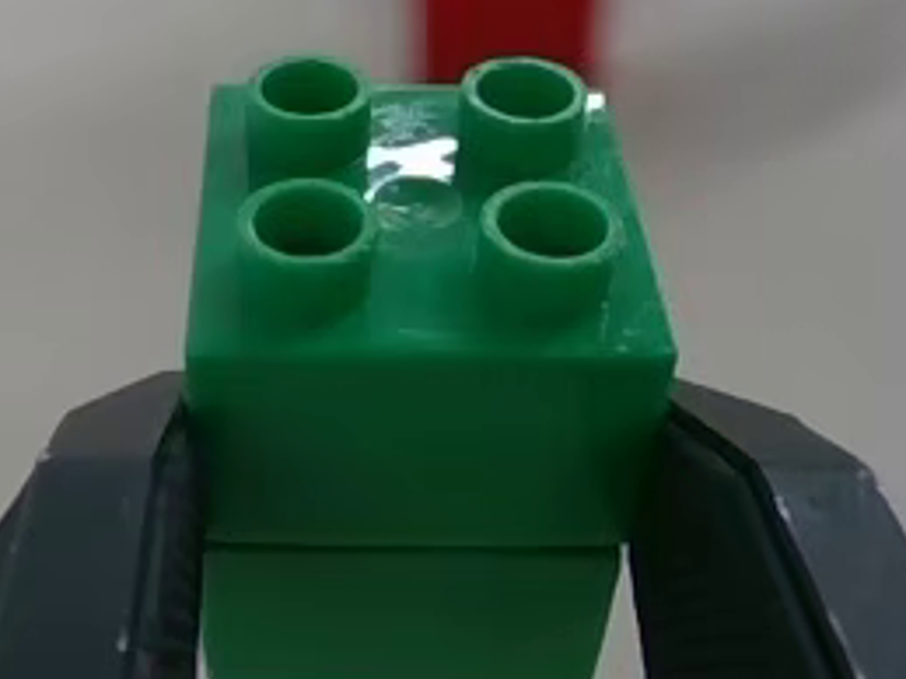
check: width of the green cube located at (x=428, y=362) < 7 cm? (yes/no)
yes
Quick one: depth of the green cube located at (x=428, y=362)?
8.9 cm
